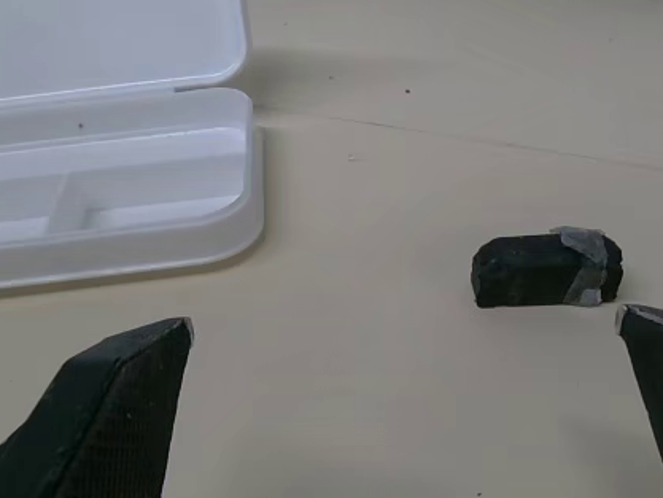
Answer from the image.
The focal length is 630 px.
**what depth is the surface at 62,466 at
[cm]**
6.1 centimetres

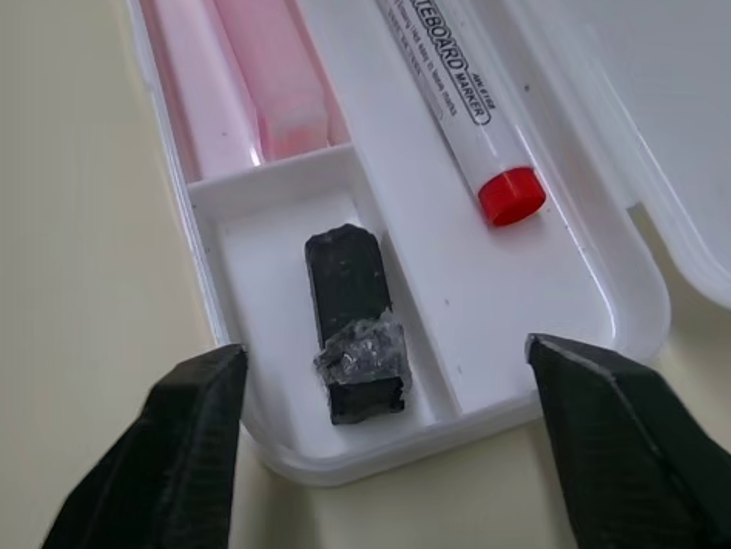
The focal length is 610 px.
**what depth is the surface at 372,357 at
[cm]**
11.6 centimetres

